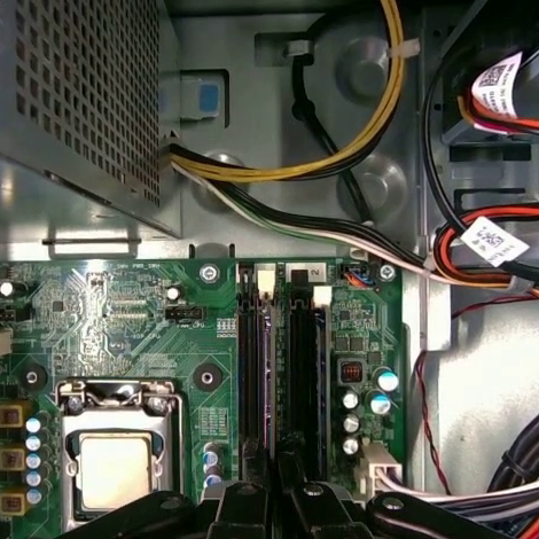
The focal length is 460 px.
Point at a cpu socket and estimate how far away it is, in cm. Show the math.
Location: (112, 465)
Edge pixels: (61, 455), (184, 448)
Size in pixels = √((184 − 61)² + (455 − 448)²) = 123 px
True size ≈ 5.0 cm
Distance = focal length × true size / size in pixels = 460 × 5.0 / 123 = 18.7 cm
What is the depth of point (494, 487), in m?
0.144
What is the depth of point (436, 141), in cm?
18.9
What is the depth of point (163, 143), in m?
0.167
